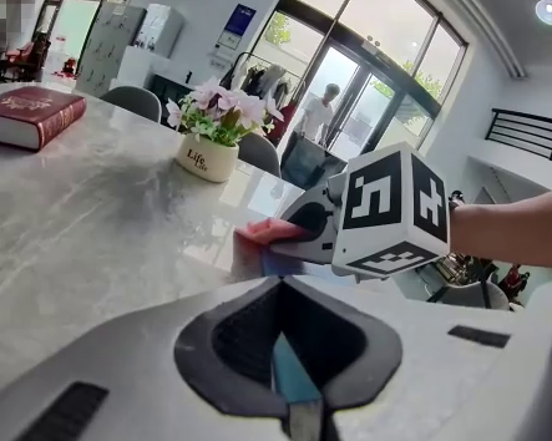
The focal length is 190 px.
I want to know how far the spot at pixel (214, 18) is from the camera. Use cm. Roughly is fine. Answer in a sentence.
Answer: In camera coordinates, the spot at pixel (214, 18) has a depth of 166 centimeters.
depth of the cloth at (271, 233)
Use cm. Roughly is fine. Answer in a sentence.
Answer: The cloth at (271, 233) lies at roughly 22 centimeters from the camera.
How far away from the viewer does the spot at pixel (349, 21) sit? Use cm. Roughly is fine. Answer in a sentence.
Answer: The picture puts the spot at pixel (349, 21) at a depth of 187 centimeters.
